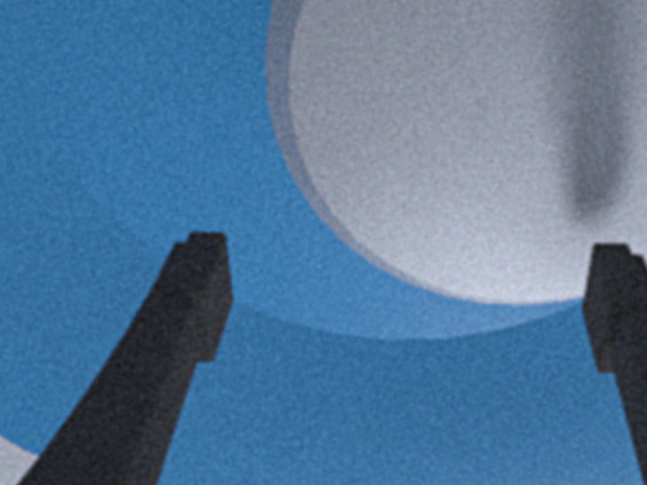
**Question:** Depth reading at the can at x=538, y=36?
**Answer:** 4.6 in

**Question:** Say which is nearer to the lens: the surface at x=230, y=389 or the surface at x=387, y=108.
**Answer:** the surface at x=387, y=108

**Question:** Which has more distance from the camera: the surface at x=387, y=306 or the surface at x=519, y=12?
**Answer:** the surface at x=387, y=306

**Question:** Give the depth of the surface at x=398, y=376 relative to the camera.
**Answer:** 7.8 in

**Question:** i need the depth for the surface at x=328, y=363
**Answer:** 7.8 in

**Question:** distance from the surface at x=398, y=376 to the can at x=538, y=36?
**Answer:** 4.1 in

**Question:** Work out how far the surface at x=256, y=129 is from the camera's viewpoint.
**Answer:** 6.6 in

